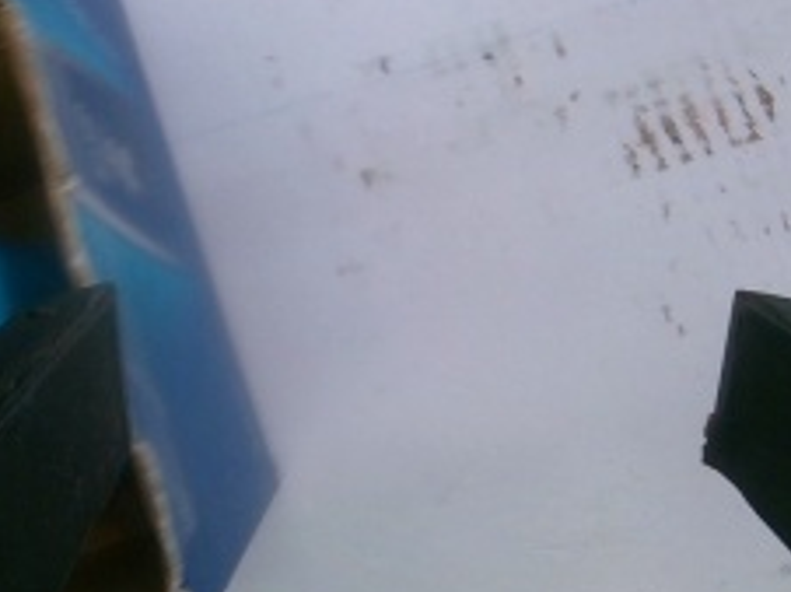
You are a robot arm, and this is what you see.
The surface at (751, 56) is 0 mm above the work surface.
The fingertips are 222 mm off the work surface.
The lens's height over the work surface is 336 mm.
